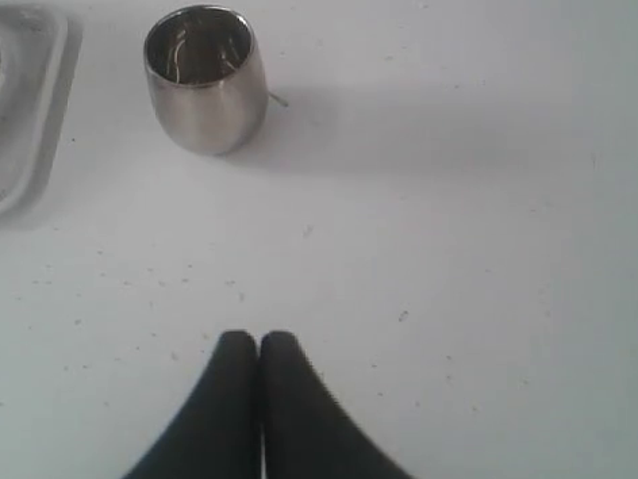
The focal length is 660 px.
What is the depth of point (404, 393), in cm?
35.4
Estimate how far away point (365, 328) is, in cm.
37.5
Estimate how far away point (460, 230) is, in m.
0.41
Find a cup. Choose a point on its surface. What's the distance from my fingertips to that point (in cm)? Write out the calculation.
Where the fingertips would meet: at (254, 393), depth ≈ 12.0 cm
Cup: at (203, 62), depth ≈ 44.5 cm
Ahead = object depth - fingertip depth = 44.5 - 12.0 = 32.5 cm
Right of the fingertips ≈ -3.0 cm
Down from the fingertips ≈ -12.9 cm
Total distance = sqrt(ahead^2 + right^2 + down^2) = sqrt(32.5^2 + (-3.0)^2 + (-12.9)^2) = 35.1 cm
